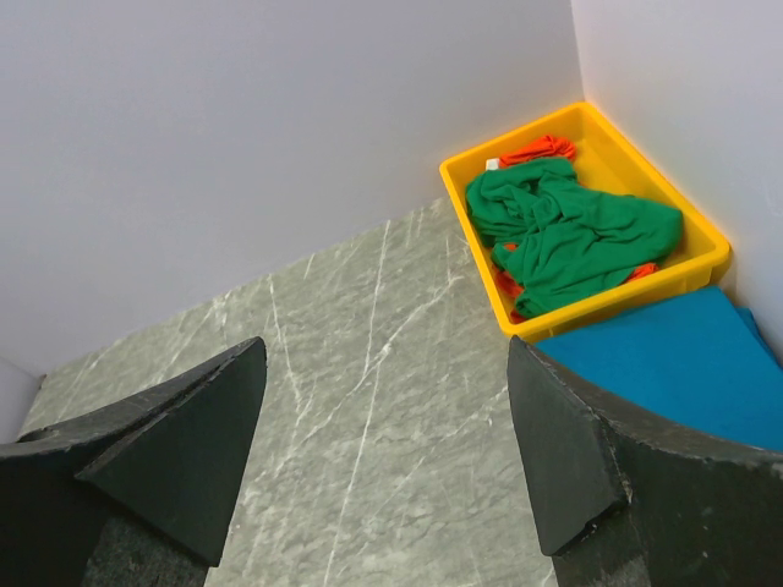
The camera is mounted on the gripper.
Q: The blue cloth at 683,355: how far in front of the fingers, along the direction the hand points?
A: 177 millimetres
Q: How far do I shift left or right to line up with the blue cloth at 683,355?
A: right by 284 millimetres
